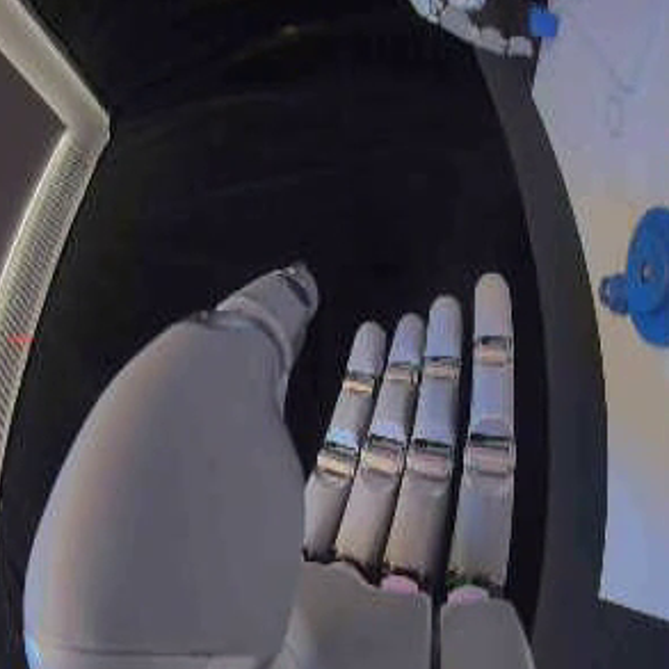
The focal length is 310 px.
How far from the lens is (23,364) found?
866 mm

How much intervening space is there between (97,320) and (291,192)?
70.2 cm

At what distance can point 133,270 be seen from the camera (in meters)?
0.843

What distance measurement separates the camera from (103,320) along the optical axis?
80.7 centimetres

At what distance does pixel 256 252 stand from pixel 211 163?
0.391 meters

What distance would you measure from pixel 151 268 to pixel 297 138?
538mm

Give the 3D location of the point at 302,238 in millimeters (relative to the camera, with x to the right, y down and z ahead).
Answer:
(-72, -183, 730)

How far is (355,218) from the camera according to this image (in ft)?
2.344

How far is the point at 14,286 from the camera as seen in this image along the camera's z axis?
2.843 feet

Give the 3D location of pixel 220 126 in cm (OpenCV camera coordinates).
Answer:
(-37.6, -60.7, 97.6)

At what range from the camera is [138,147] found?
3.643ft

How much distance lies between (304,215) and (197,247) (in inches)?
12.34

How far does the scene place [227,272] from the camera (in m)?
0.747

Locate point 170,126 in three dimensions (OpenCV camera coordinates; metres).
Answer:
(-0.645, -0.724, 1.082)

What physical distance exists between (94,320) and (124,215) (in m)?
0.355

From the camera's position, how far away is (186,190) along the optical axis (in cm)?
90.3

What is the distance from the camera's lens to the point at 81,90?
1.082m

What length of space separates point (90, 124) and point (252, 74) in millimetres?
961

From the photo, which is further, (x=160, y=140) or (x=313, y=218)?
(x=160, y=140)

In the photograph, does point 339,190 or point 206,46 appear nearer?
point 339,190
